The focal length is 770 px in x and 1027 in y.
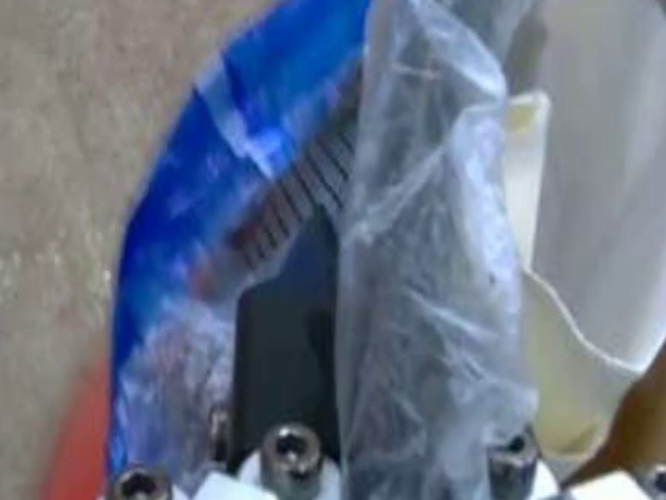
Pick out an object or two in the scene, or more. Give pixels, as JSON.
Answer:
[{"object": "crinkled clear liner", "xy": [452, 178]}]

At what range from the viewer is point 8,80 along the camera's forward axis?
0.627m

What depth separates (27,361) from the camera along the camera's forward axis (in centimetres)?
52.7

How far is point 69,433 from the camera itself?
0.515 meters

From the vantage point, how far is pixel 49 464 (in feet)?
1.649

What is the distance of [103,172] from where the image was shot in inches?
24.59

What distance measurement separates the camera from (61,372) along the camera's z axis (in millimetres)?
534

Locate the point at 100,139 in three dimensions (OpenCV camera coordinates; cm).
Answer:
(-19.5, -7.0, 63.8)

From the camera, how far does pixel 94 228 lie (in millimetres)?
597

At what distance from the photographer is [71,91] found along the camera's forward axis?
0.648m
